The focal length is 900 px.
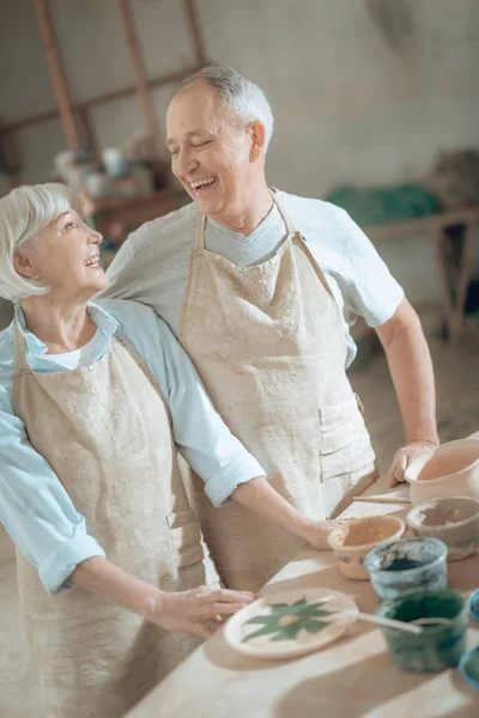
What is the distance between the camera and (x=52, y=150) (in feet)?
28.5

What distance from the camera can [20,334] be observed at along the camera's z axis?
208 centimetres

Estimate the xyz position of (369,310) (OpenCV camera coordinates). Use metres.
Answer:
(0.35, -0.13, 2.46)

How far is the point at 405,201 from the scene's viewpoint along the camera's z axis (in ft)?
25.1

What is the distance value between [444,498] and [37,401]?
924mm

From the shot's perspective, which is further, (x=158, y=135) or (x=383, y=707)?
(x=158, y=135)

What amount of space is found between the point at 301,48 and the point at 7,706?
19.7ft

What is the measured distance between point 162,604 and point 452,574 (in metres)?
0.58

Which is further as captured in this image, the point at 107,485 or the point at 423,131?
the point at 423,131

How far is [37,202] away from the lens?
210 cm

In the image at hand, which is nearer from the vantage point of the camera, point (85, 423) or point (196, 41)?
point (85, 423)

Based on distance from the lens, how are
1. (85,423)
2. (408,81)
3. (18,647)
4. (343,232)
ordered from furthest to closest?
(408,81) → (18,647) → (343,232) → (85,423)

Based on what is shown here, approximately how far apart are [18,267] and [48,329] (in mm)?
161

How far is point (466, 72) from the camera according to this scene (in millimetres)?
7398

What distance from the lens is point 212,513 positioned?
2.33m

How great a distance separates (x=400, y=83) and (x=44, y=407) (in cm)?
635

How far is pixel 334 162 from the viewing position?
7973mm

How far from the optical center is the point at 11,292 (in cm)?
208

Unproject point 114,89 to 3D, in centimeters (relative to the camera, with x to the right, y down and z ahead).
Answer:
(-117, -252, 840)

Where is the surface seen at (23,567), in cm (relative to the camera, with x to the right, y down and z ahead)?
(-50, 48, 208)

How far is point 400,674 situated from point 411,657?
4 cm

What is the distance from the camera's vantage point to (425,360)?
8.32ft

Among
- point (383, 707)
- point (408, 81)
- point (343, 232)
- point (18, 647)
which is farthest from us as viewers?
point (408, 81)
